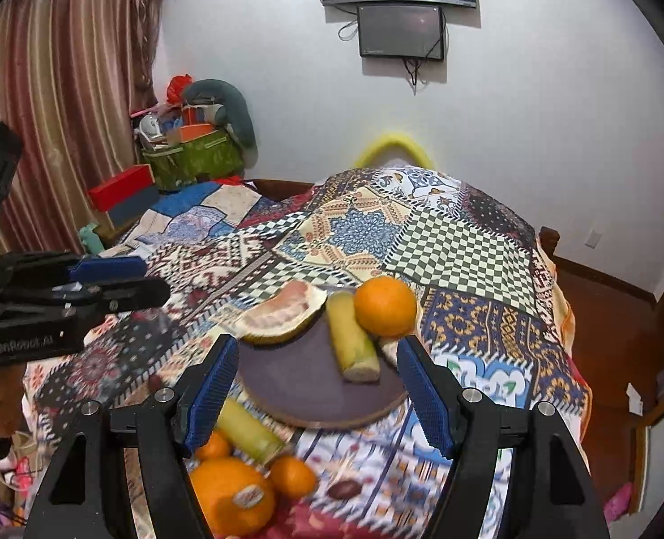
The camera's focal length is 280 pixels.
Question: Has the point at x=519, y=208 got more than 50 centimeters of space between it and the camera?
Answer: yes

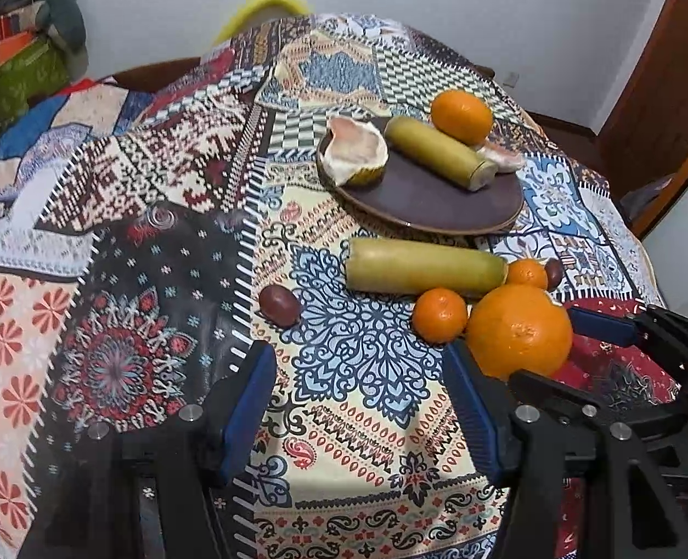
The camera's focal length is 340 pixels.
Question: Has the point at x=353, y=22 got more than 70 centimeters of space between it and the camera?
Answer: no

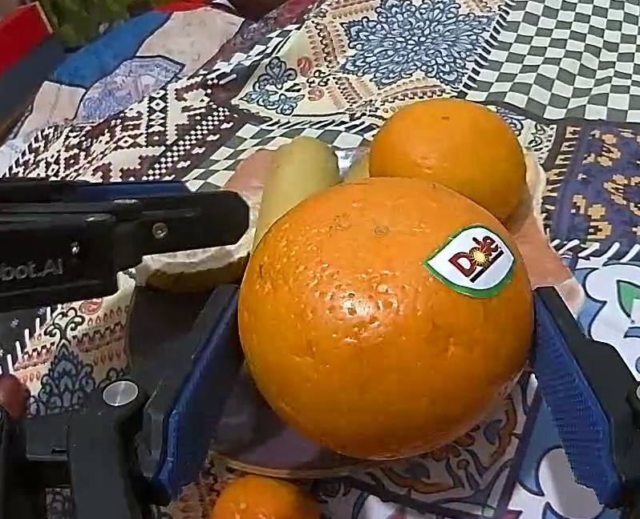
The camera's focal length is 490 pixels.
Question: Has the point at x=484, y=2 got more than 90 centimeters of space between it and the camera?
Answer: no

